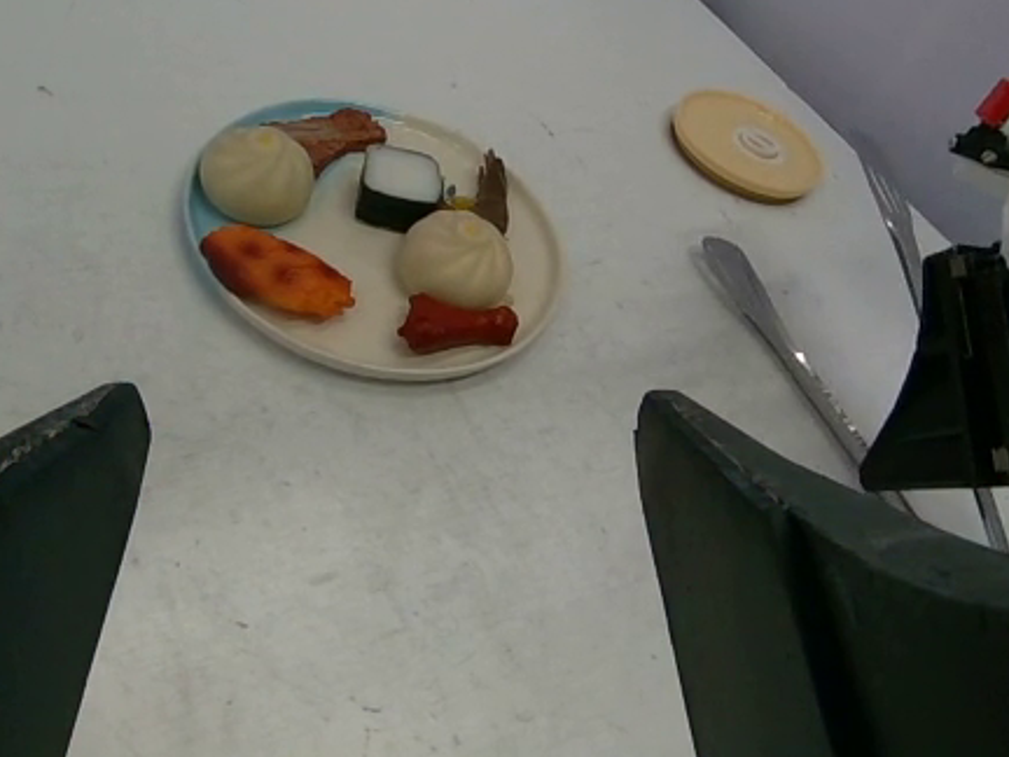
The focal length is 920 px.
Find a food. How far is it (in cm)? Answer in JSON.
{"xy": [267, 272], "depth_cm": 43.1}
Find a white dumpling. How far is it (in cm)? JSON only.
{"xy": [253, 169], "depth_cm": 45.9}
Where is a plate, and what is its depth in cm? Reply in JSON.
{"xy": [360, 344], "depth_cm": 44.5}
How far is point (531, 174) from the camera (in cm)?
58.6
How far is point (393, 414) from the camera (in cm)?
42.8
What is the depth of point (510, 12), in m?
0.725
